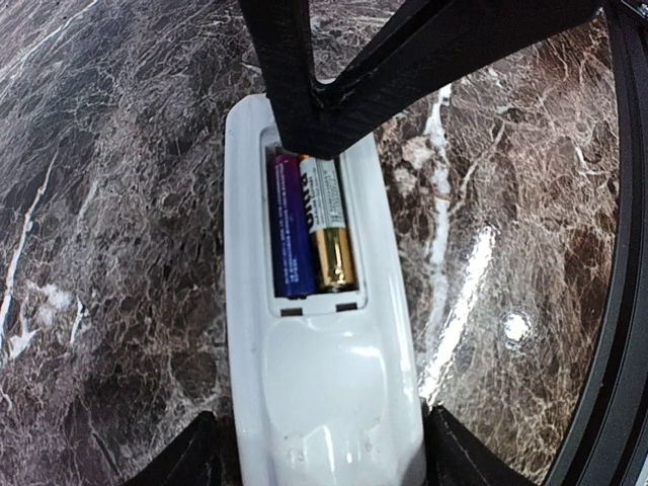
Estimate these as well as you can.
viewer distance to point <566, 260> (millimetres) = 109
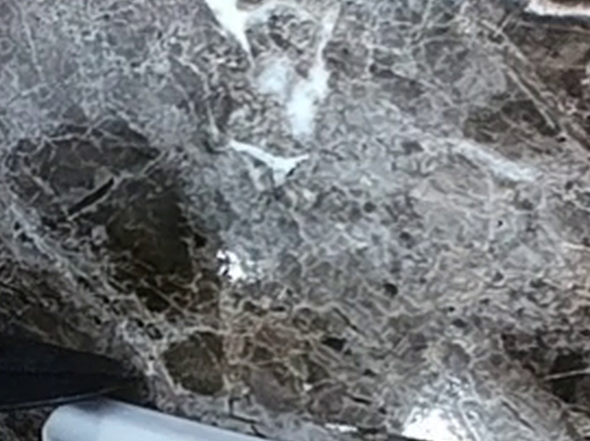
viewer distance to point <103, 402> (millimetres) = 173
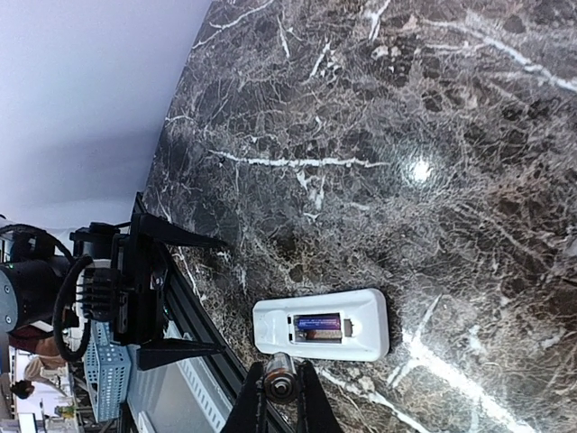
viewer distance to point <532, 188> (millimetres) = 132
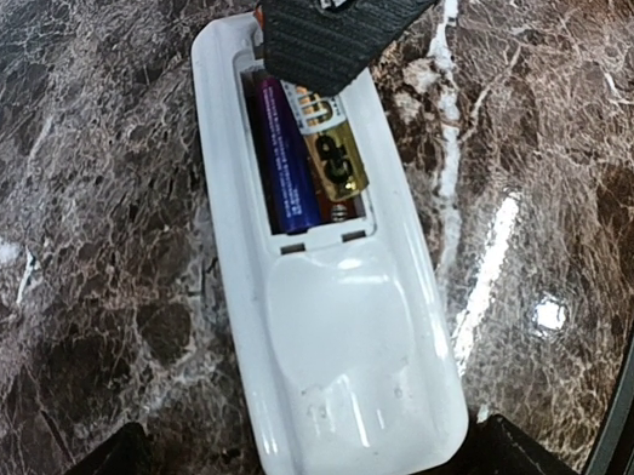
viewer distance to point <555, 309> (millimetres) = 106
